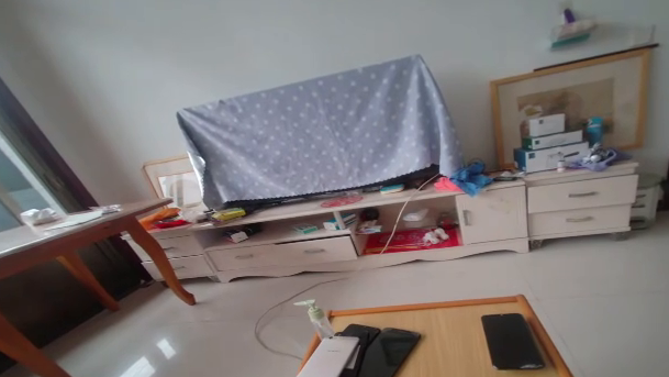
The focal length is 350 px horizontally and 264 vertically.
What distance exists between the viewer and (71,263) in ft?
7.656

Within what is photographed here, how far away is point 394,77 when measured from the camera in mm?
1768

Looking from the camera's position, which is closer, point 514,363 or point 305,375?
point 514,363

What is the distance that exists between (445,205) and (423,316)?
1.430 meters

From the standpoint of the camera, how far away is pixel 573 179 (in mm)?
1587

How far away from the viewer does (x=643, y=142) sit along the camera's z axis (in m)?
1.744

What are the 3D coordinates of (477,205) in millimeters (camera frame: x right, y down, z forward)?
(716, 110, 1695)

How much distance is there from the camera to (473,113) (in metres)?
2.057

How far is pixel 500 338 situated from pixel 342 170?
1570 mm

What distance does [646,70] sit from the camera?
1.671m

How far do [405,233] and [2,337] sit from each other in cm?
197.9

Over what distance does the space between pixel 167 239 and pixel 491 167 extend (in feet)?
6.851

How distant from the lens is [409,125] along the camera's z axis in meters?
1.813

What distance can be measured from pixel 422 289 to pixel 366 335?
1017 mm

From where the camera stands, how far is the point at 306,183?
207.6 centimetres

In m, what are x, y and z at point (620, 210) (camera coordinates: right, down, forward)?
(1.373, 0.131, 1.567)

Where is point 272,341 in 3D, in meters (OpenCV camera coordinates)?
(-0.301, 0.973, 1.565)

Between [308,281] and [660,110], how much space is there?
2.223 m

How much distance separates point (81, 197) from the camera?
8.899ft
